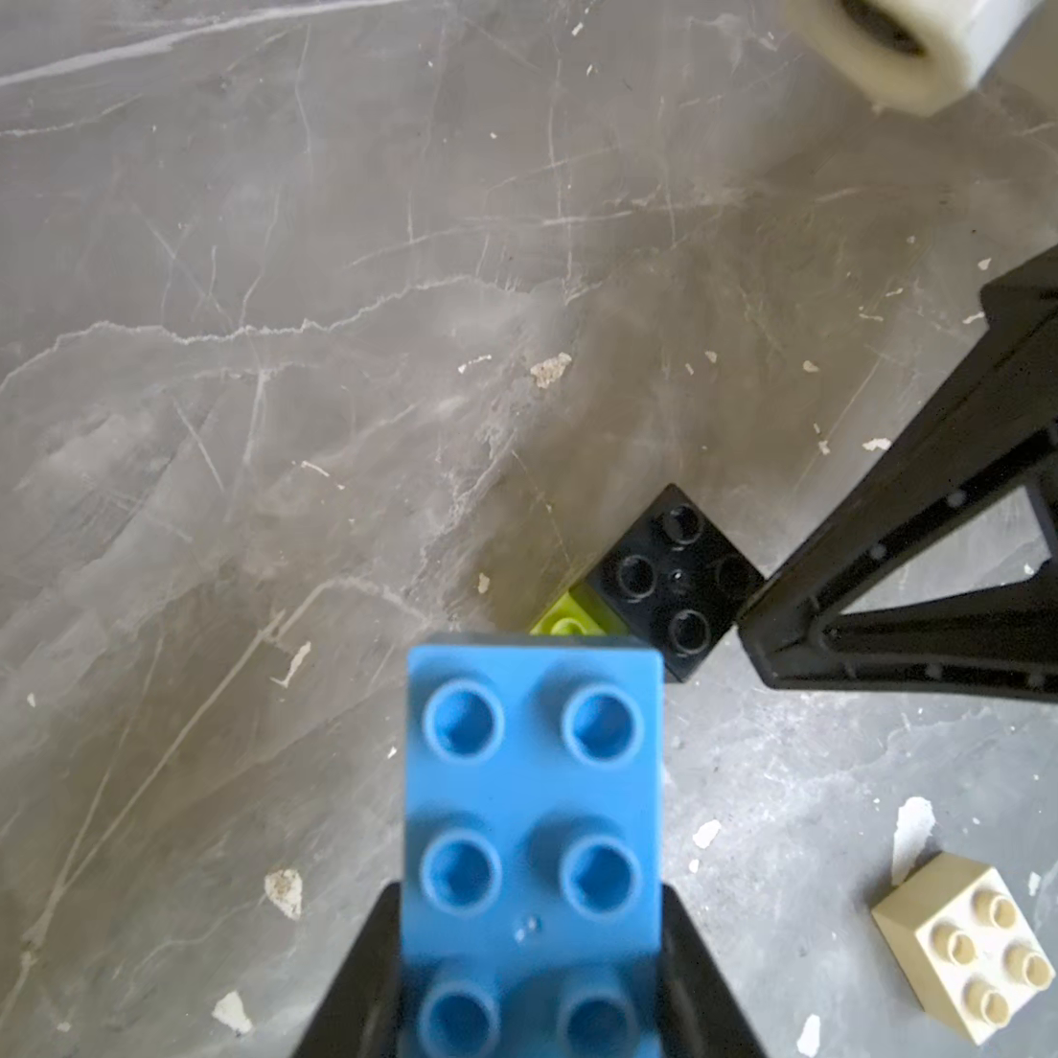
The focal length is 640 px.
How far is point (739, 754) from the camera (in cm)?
19.8
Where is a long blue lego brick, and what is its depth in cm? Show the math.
Pixel: (532, 892)
Edges: (403, 893), (660, 895)
Apparent size = √((660 − 403)² + (895 − 893)²) = 257 px
Real size ≈ 3.1 cm
Distance from the camera = focal length × real size ÷ apparent size = 640 × 3.1 ÷ 257 = 7.7 cm
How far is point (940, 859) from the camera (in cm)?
19.8
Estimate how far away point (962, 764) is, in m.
0.208
